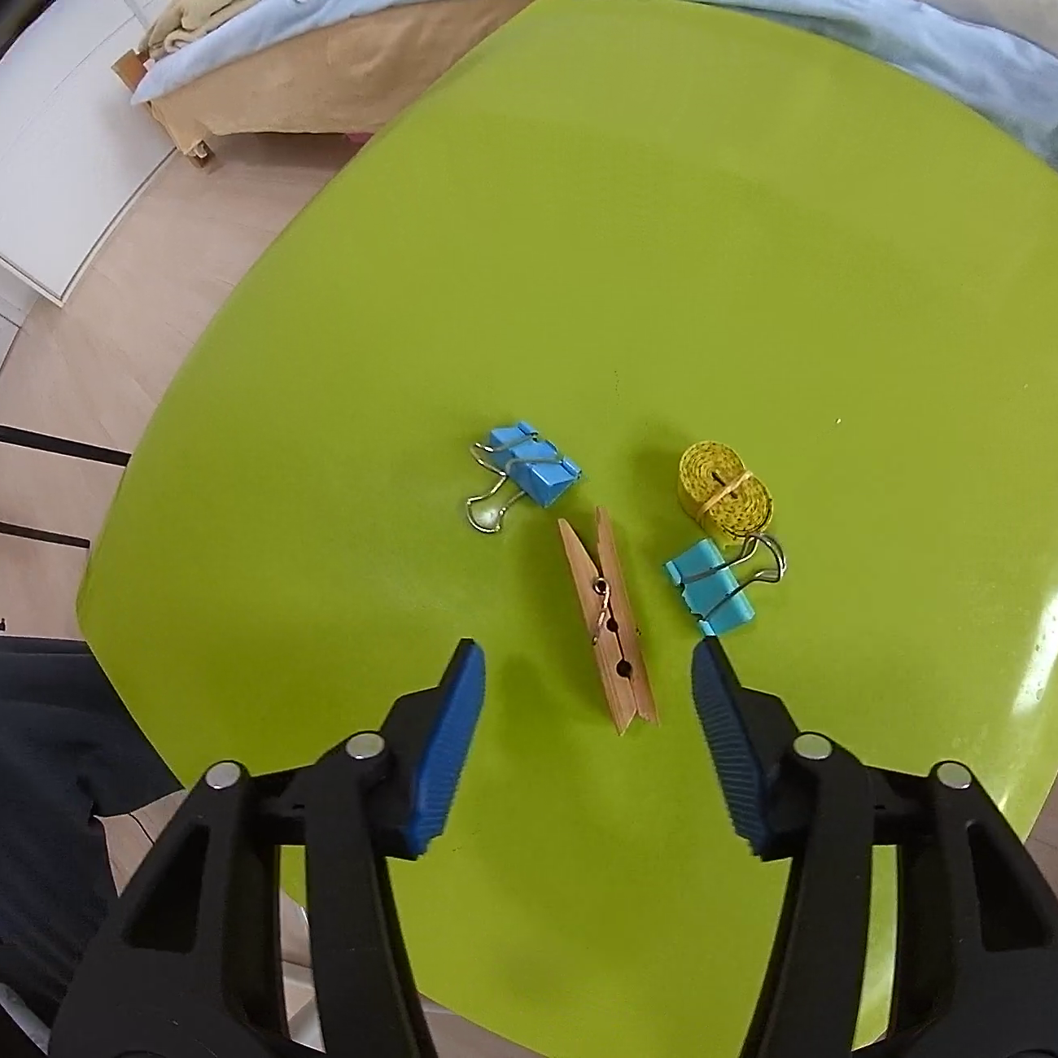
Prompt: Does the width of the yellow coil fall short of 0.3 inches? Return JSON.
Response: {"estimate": false}

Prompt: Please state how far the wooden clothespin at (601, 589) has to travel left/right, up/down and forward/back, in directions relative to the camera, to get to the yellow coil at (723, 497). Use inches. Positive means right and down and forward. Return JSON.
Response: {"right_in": 1.3, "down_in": -1.0, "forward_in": 0.0}

